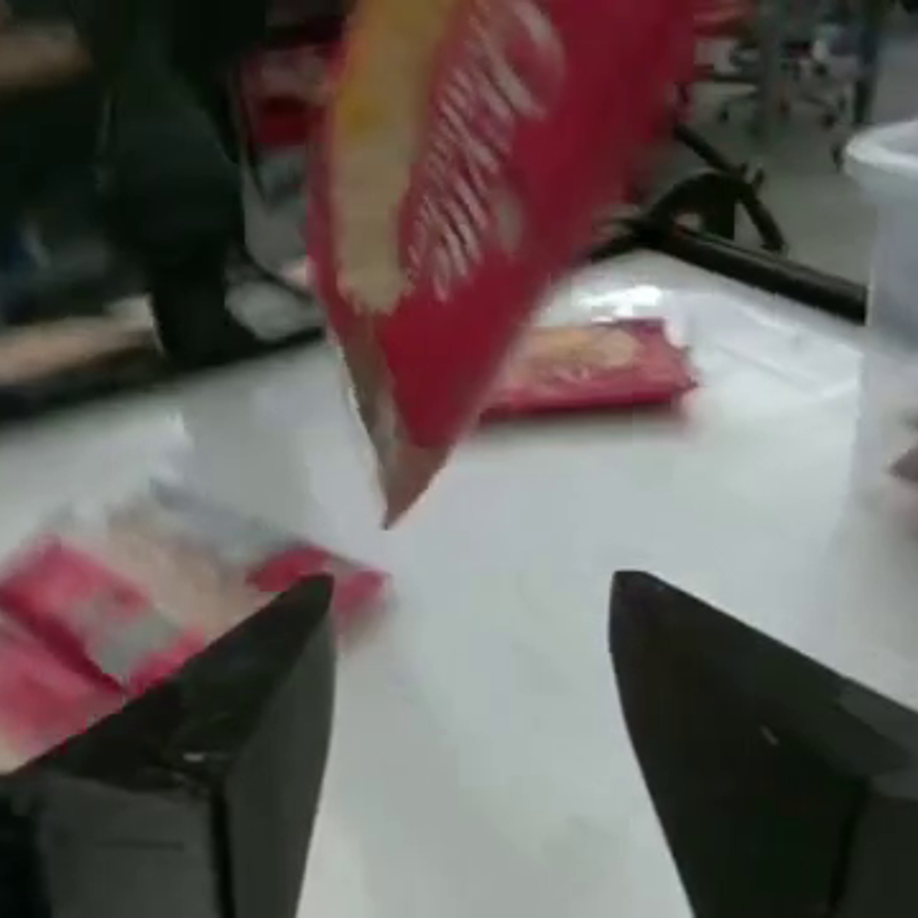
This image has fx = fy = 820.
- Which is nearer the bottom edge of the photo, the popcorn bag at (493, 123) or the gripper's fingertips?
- the gripper's fingertips
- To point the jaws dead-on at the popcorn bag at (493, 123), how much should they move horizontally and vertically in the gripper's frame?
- 7 millimeters to the right / 61 millimeters up
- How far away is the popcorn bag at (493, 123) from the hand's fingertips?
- 85 millimeters
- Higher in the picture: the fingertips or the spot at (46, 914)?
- the fingertips
